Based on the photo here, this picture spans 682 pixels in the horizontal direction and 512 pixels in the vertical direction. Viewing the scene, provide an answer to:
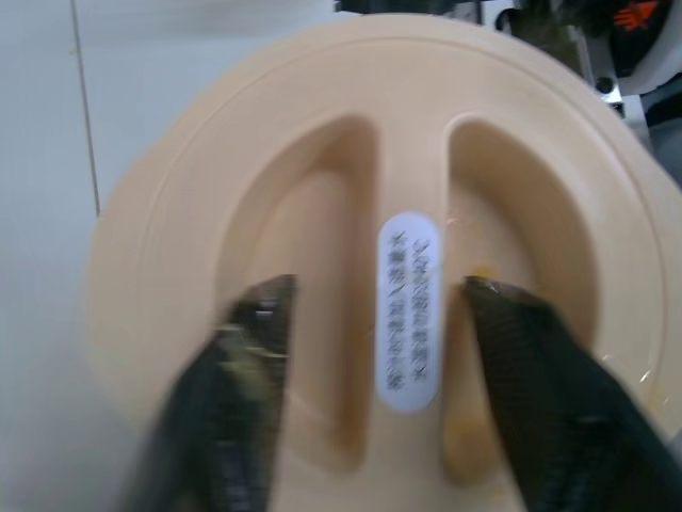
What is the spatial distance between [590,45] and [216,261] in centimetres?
13.9

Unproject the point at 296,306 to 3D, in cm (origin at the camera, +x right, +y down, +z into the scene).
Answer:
(-1.1, 1.2, 11.0)

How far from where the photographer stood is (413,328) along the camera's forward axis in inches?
3.50

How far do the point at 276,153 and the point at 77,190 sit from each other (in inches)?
8.52

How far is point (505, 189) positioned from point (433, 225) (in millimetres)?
32

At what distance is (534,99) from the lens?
0.341ft

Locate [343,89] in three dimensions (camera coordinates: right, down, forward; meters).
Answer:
(0.001, -0.041, 0.100)

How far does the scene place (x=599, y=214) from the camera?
0.330 ft

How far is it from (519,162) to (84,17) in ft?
0.958

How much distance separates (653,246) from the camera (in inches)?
3.89

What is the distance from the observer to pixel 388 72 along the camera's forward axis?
0.331ft

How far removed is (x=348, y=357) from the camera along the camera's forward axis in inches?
4.16

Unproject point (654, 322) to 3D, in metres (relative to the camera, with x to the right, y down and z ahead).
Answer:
(0.075, 0.015, 0.097)

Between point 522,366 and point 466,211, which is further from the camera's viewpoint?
point 466,211

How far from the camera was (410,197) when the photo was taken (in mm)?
95

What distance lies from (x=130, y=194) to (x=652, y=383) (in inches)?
5.07

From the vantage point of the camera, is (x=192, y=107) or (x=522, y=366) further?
(x=192, y=107)

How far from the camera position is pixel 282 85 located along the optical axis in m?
0.100

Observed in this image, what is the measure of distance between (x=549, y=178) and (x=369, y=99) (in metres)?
0.049

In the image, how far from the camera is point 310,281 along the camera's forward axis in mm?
111

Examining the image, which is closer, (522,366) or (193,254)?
(522,366)
